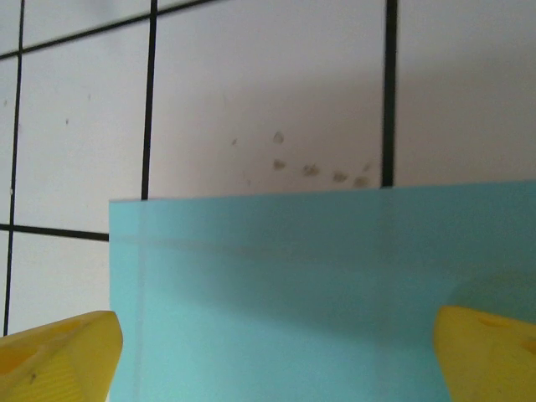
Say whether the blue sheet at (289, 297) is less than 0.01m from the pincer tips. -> No.
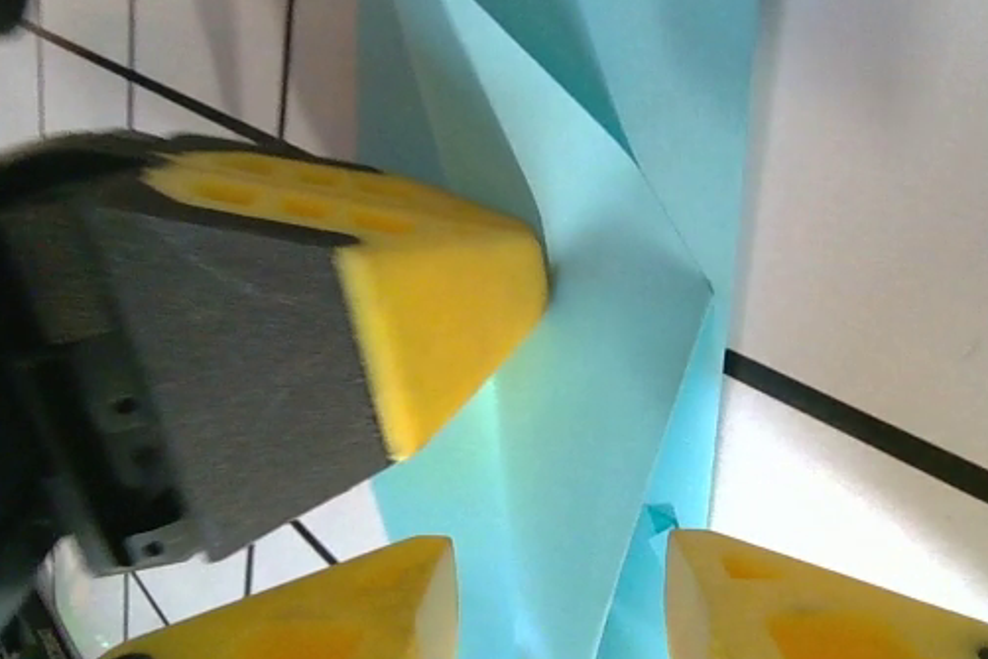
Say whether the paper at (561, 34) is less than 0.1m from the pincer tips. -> Yes.
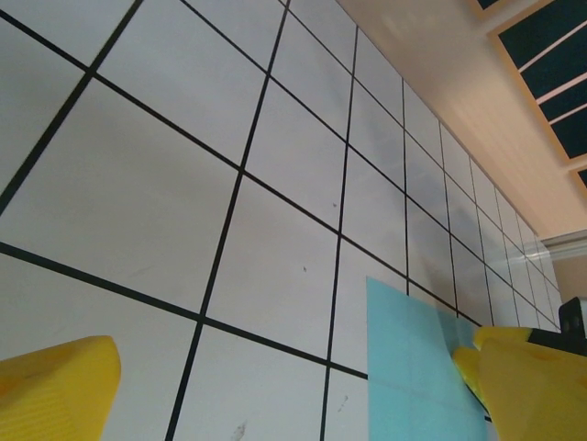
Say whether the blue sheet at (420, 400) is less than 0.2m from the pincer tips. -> No.
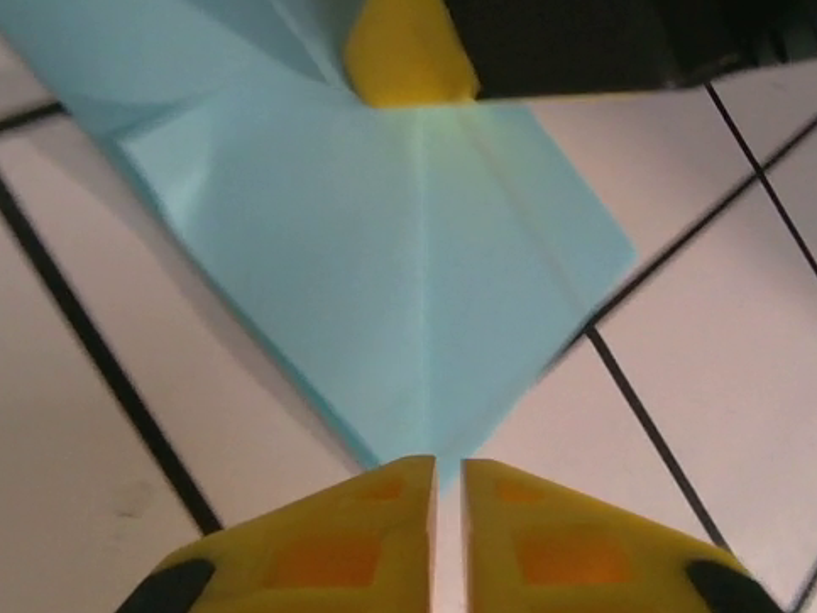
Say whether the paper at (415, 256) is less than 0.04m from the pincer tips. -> No.
